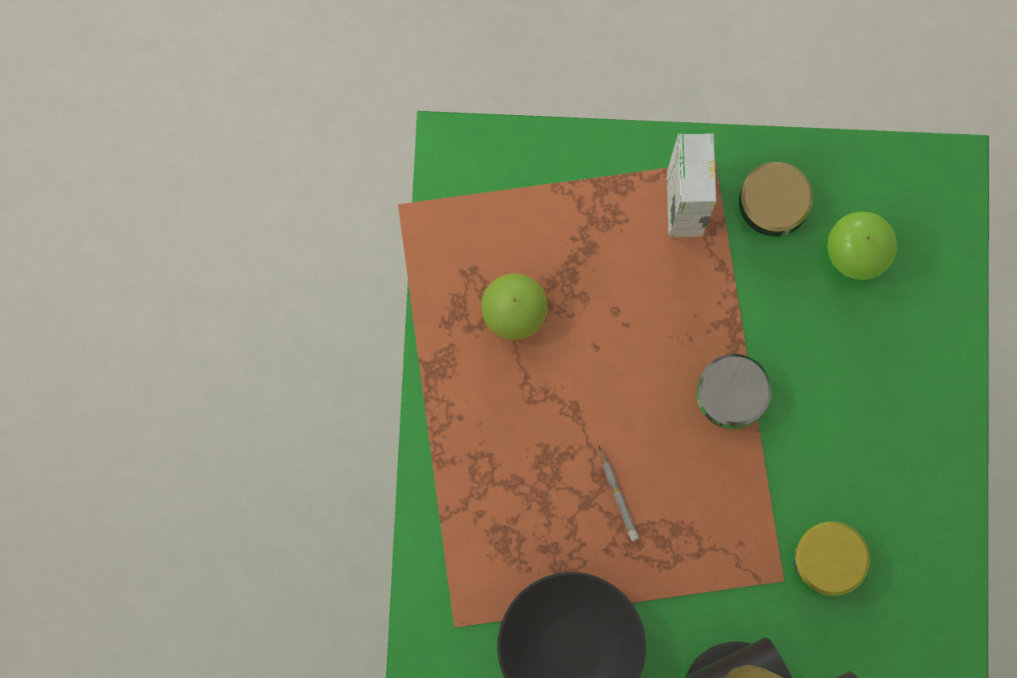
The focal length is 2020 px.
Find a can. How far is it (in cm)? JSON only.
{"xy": [775, 198], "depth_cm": 238.2}
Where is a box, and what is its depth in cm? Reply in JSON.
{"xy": [690, 185], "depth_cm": 224.2}
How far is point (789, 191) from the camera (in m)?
2.384
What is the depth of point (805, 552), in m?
2.307
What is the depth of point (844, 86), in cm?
326.8
